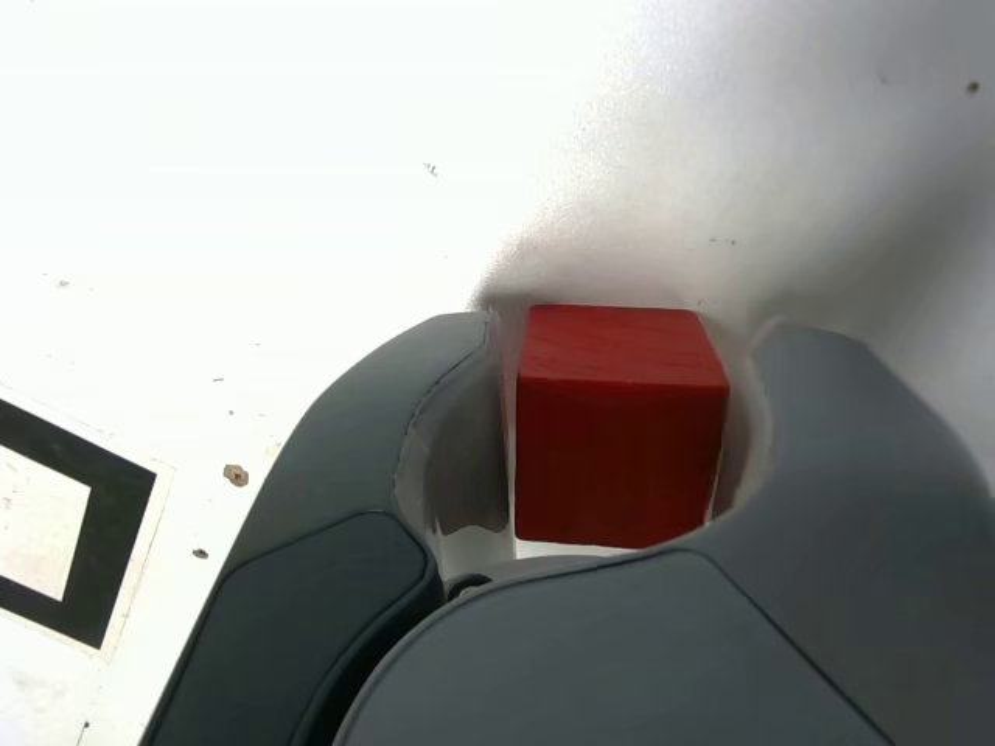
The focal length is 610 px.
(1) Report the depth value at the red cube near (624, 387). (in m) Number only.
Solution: 0.112
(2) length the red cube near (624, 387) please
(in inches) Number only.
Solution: 2.1
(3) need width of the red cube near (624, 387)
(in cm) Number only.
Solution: 3.9
